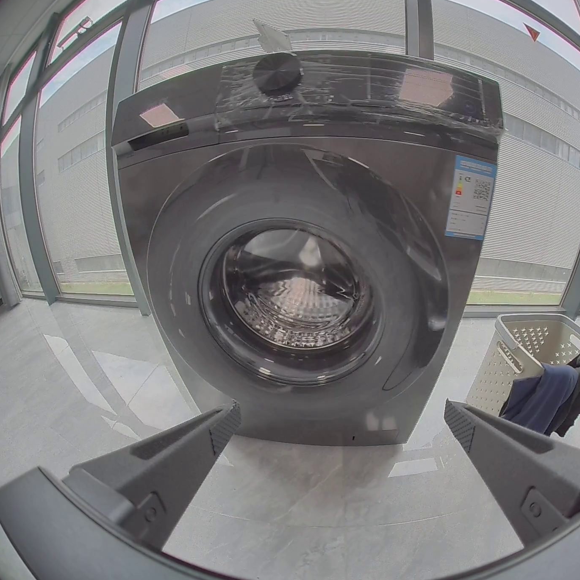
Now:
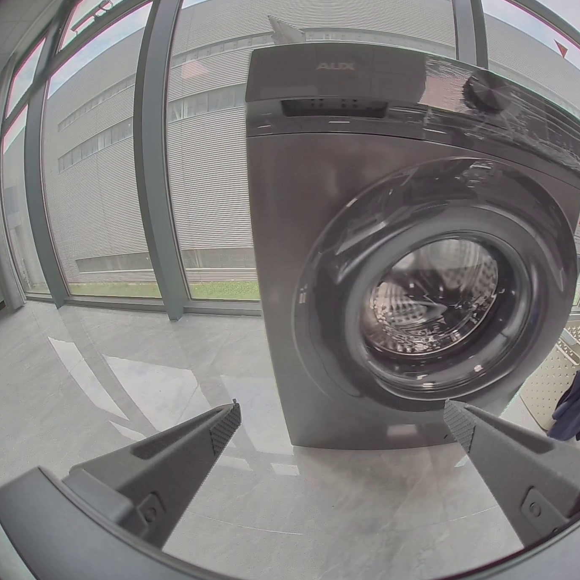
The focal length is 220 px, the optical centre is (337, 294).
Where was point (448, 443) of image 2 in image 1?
[365, 446]
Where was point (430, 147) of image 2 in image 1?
[227, 147]
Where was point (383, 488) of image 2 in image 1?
[285, 480]
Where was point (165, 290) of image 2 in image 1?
[136, 287]
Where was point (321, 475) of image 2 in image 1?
[232, 459]
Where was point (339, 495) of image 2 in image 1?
[243, 480]
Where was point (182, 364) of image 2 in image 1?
[143, 354]
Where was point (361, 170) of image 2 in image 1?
[180, 182]
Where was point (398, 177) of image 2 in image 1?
[207, 181]
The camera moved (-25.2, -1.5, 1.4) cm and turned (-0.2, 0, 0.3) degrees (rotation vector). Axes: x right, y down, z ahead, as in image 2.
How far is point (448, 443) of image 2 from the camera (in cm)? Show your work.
Same point in image 1: (365, 446)
Lens distortion: too large to triangulate
Depth by eye ≈ 54.8 cm
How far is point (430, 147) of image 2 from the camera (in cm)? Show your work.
Same point in image 1: (227, 147)
Lens distortion: too large to triangulate
Depth by eye ≈ 21.8 cm
